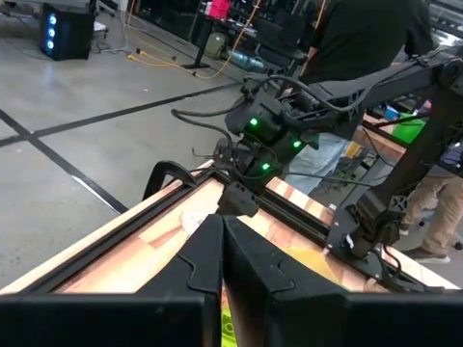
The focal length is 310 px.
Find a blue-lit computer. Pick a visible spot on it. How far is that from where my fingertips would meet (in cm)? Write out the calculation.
Where the fingertips would meet: pixel (223, 231), depth ≈ 11.0 cm
Blue-lit computer: pixel (68, 28), depth ≈ 325.7 cm
Ahead = object depth − fingertip depth = 325.7 − 11.0 = 314.7 cm
Right of the fingertips ≈ -134.2 cm
Down from the fingertips ≈ -157.7 cm
Distance = √(ahead² + right² + down²) = √(314.7² + (-134.2)² + (-157.7)²) = 376.7 cm
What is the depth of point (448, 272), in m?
2.380
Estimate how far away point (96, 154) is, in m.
2.201
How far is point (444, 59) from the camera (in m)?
0.463
